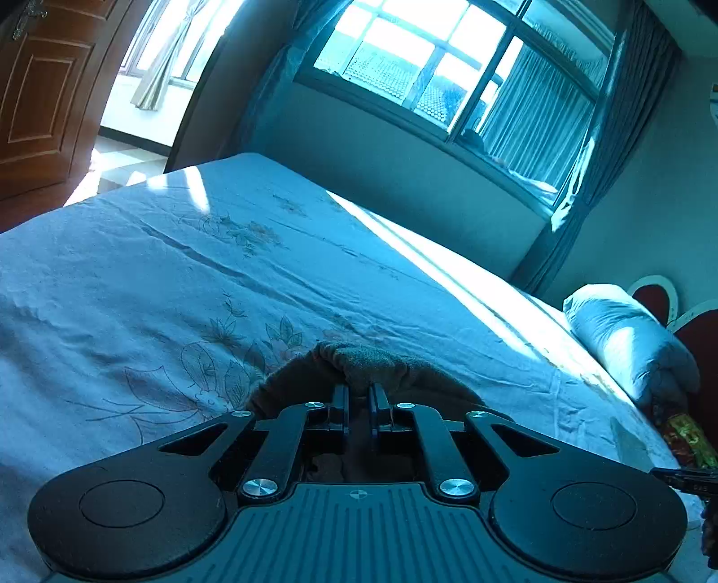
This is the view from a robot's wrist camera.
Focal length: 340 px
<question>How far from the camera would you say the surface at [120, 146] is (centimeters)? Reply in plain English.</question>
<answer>The distance between the lens and the surface at [120, 146] is 220.6cm.</answer>
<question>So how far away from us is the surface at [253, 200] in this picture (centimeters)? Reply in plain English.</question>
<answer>The surface at [253, 200] lies at roughly 59.8cm from the camera.</answer>
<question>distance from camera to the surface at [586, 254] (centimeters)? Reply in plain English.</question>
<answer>The range from the camera to the surface at [586, 254] is 167.6cm.</answer>
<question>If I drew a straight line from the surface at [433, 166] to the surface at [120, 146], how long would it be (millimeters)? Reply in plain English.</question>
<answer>The Euclidean distance from the surface at [433, 166] to the surface at [120, 146] measures 2749mm.</answer>
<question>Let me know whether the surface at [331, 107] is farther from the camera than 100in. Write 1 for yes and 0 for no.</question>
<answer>0</answer>
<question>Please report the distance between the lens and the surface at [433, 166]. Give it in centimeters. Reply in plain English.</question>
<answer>The range from the camera to the surface at [433, 166] is 150.8cm.</answer>
